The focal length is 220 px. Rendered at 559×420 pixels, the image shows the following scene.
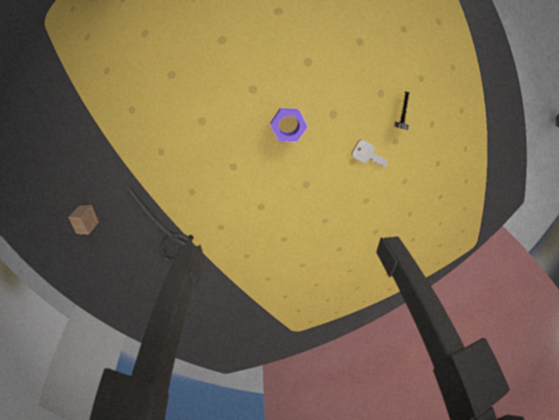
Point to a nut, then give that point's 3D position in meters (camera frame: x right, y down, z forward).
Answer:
(293, 133), at (0.012, -0.062, 0.173)

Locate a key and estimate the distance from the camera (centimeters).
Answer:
[367,153], 19.2 centimeters

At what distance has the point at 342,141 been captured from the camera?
0.19 m

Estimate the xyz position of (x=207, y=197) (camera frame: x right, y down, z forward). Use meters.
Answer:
(-0.071, -0.012, 0.209)

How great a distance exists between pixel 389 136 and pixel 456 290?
51.5 centimetres

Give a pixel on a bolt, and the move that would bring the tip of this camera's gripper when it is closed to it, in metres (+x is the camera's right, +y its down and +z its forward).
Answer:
(403, 114), offset (0.105, -0.109, 0.049)

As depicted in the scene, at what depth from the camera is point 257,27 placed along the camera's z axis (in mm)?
130

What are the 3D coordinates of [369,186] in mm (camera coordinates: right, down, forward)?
(94, -24, 216)

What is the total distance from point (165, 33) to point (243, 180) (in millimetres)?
153

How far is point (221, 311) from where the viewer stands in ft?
1.06

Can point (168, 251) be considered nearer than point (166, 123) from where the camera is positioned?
No

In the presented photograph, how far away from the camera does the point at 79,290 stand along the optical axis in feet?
0.97

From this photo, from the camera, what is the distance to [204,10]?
116 mm

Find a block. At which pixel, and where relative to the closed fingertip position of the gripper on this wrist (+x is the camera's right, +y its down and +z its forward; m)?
(84, 220), offset (-0.235, -0.010, 0.069)

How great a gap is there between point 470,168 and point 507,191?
0.15 meters

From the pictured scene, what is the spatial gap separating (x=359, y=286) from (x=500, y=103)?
0.34 metres

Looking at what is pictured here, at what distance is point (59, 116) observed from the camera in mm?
138

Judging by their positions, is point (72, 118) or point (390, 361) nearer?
point (72, 118)

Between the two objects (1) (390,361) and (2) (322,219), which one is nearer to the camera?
(2) (322,219)

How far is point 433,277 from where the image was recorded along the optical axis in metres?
0.33

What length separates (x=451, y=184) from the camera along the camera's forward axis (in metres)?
0.22
